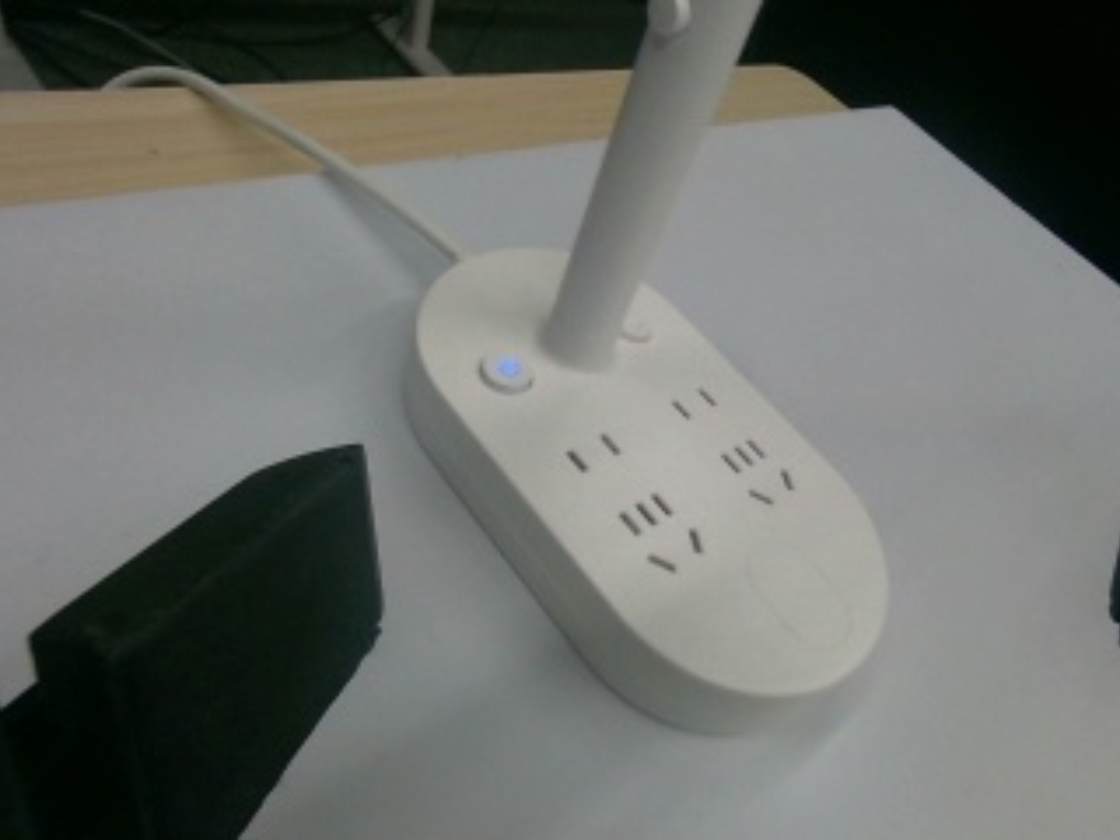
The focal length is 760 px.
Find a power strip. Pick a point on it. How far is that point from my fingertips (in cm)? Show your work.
Where the fingertips would meet: pixel (740, 470), depth ≈ 11.4 cm
Power strip: pixel (684, 533), depth ≈ 21.4 cm
Ahead = object depth − fingertip depth = 21.4 − 11.4 = 10.0 cm
Right of the fingertips ≈ -0.7 cm
Down from the fingertips ≈ 2.4 cm
Distance = √(ahead² + right² + down²) = √(10.0² + (-0.7)² + 2.4²) = 10.3 cm
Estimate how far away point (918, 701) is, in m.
0.247
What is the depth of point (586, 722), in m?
0.204
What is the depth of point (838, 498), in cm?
24.6
